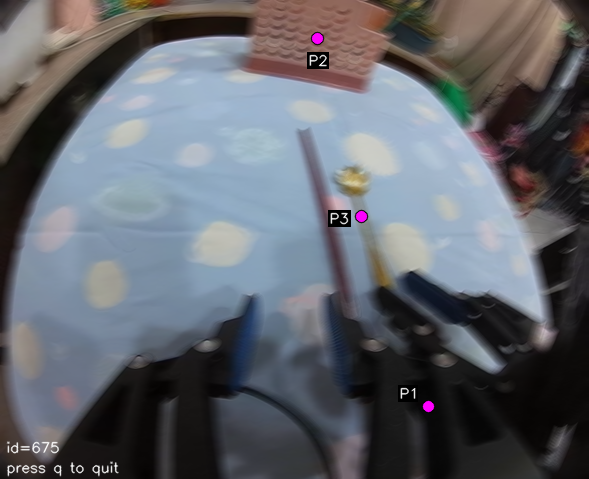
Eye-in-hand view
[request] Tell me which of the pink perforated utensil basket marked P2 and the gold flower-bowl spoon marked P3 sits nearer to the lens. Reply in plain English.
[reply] The nearer to the camera, of the pink perforated utensil basket marked P2 and the gold flower-bowl spoon marked P3, is the gold flower-bowl spoon.
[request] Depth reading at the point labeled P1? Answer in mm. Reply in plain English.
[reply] The depth of the point labeled P1 is 57 millimetres.
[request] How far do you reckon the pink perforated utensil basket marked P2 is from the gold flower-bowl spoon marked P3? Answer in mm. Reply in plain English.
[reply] The pink perforated utensil basket marked P2 and the gold flower-bowl spoon marked P3 sit about 245 millimetres from each other.
